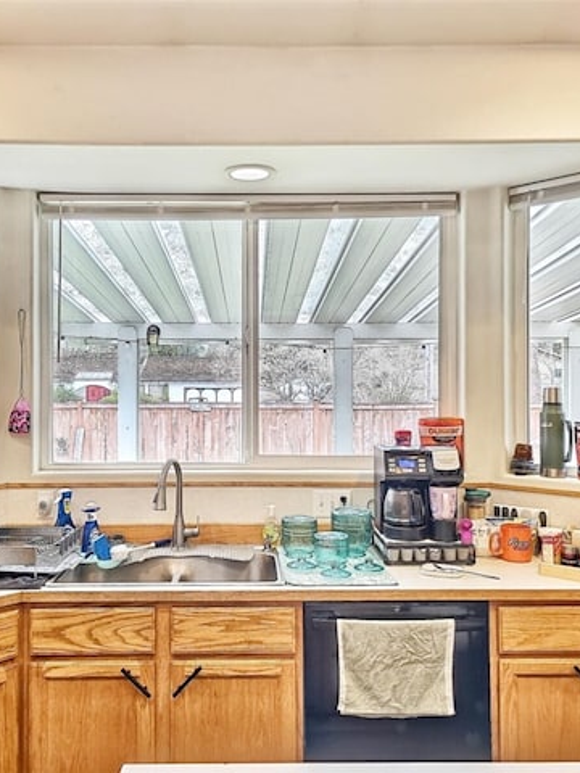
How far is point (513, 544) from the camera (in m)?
2.23
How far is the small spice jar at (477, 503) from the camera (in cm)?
241.0
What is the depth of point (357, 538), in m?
2.41
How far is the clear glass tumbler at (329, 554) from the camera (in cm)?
228.5
